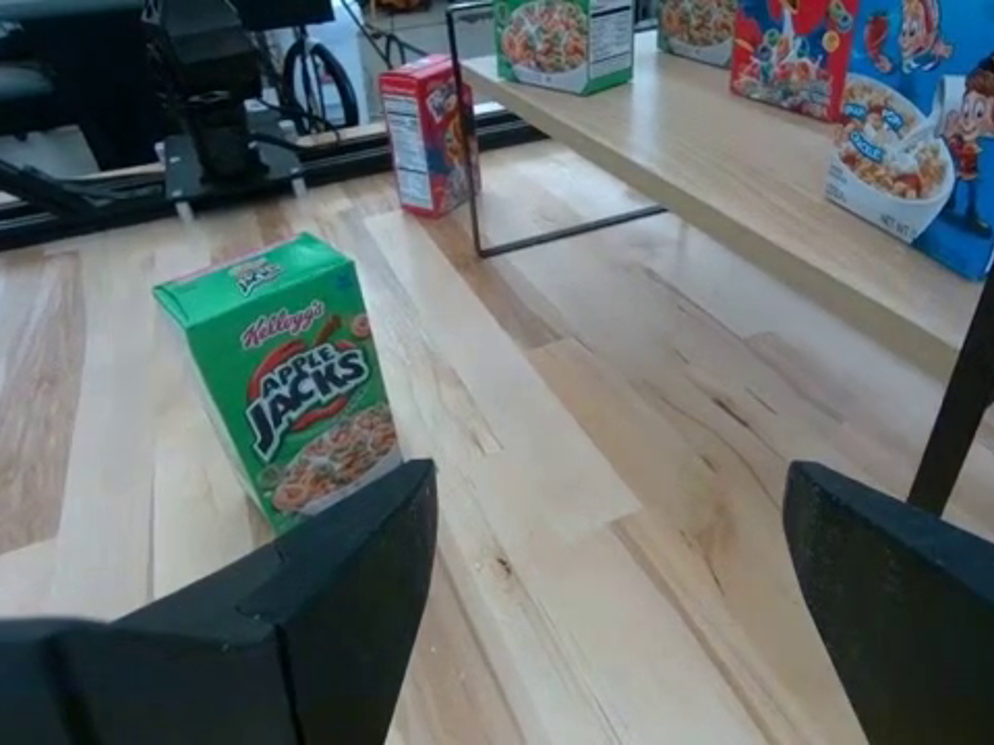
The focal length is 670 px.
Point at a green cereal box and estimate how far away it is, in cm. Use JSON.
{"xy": [266, 311], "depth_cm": 26.5}
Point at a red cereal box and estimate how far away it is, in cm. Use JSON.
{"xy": [423, 112], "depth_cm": 55.3}
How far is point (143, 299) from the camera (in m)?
0.516
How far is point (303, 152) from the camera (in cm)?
72.0
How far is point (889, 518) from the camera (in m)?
0.082
